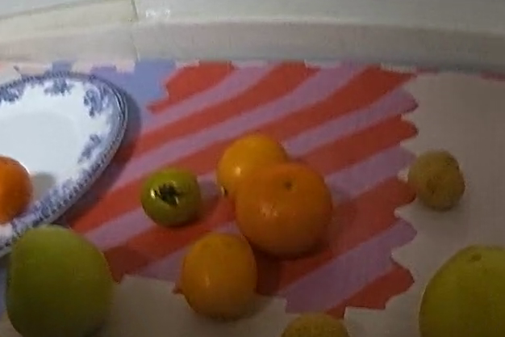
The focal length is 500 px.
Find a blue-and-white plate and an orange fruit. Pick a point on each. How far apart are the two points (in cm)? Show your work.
Blue-and-white plate: pixel (61, 125), depth ≈ 32.2 cm
Orange fruit: pixel (285, 202), depth ≈ 20.7 cm
Gap in the image plane ≈ 17.6 cm
Depth gap = 32.2 − 20.7 = 11.5 cm
Straight-line distance = √(gap in the image plane² + depth gap²) = √(17.6² + 11.5²) = 21.0 cm
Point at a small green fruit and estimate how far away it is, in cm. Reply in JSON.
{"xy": [56, 282], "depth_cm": 17.4}
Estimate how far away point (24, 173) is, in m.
0.249
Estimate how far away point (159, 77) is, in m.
0.351
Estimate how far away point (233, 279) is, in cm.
19.3
